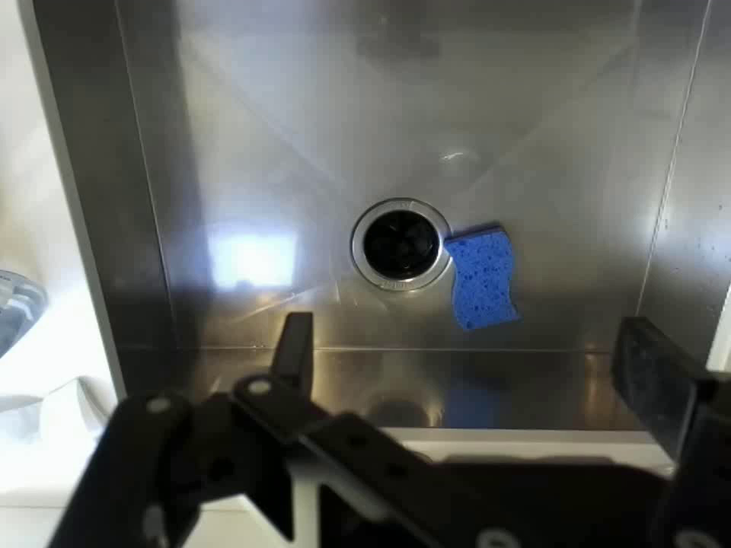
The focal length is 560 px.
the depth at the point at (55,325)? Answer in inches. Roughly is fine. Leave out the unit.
20
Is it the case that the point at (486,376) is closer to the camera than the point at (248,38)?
Nope
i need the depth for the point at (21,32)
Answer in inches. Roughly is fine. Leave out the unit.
16
